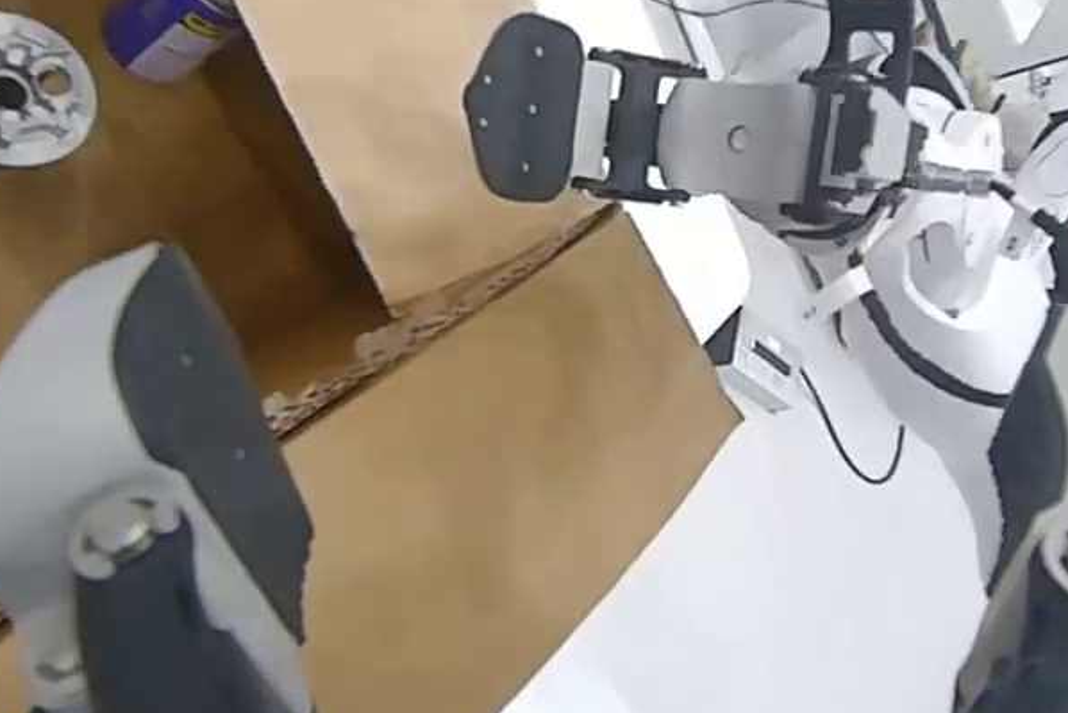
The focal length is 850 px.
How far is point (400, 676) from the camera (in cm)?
26.8
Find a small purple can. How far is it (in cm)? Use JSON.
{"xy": [161, 29], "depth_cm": 35.0}
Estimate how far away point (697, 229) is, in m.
0.720
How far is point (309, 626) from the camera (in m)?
0.253
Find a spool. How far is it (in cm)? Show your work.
Location: (2, 95)
Edges: (5, 13), (5, 174)
Span in the image = 174 − 13 = 161 px
Actual span ≈ 6.4 cm
Distance from the camera = focal length × actual span / span in the image = 850 × 6.4 / 161 = 33.8 cm
